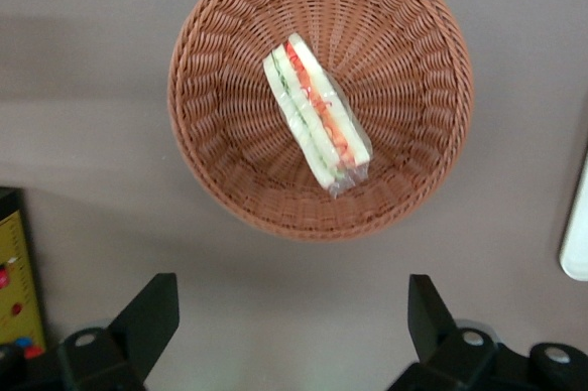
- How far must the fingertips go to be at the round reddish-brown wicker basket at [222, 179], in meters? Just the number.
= 0.272
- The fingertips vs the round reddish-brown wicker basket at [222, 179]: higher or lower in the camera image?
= lower
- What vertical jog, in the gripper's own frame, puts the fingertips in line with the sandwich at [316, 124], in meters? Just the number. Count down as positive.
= -0.048
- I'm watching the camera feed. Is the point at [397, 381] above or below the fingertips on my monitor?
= below
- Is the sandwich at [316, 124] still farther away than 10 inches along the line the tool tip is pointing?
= no
